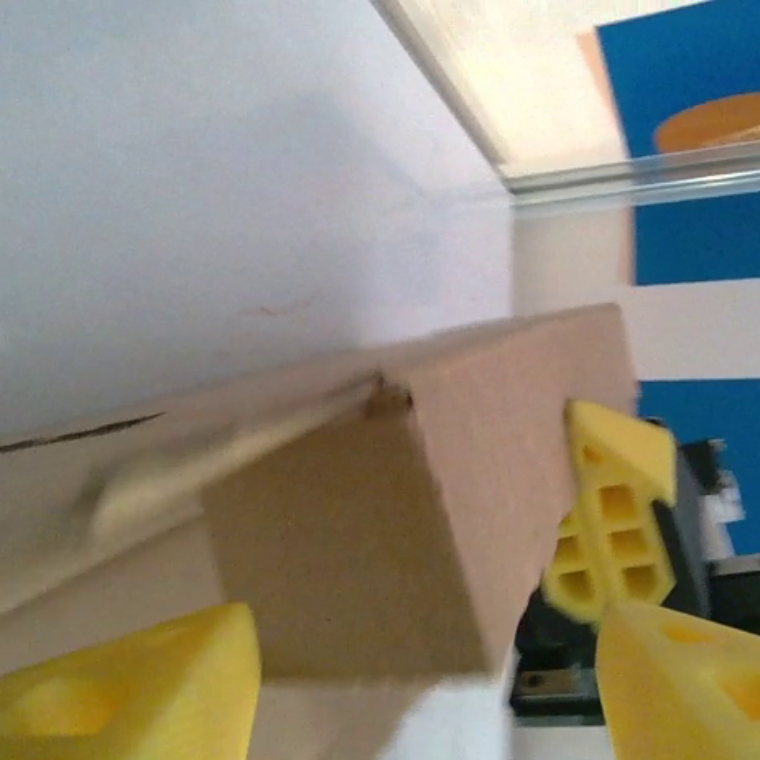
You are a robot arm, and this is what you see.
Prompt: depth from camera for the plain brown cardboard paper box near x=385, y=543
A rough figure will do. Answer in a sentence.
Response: I'd say 0.11 m.

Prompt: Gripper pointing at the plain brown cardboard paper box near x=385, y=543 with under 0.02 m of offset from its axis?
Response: yes

